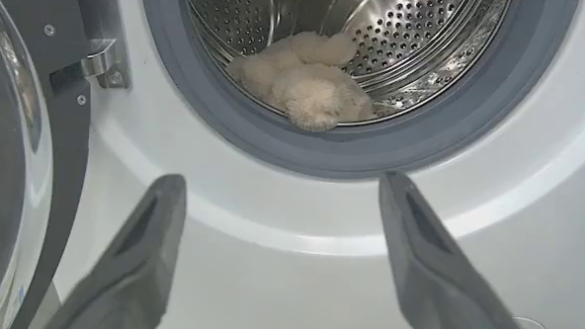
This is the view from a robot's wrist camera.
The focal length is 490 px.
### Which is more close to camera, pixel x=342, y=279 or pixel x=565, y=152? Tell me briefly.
The nearer one is pixel x=565, y=152.

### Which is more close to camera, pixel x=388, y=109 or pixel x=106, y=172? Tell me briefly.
The nearer one is pixel x=106, y=172.

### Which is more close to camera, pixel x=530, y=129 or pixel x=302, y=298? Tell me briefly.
The nearer one is pixel x=530, y=129.

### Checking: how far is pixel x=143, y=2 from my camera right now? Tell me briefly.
377 mm.

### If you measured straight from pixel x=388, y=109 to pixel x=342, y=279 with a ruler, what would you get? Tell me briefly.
Approximately 190 mm.

